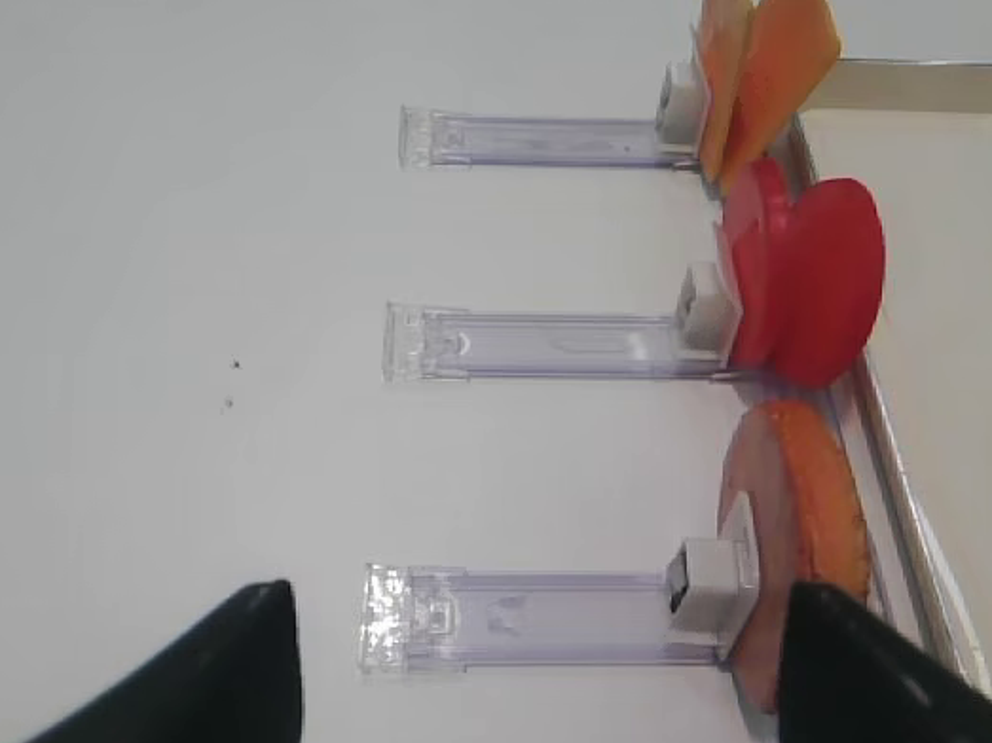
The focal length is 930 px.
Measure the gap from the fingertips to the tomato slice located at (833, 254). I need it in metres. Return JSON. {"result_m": 0.267}
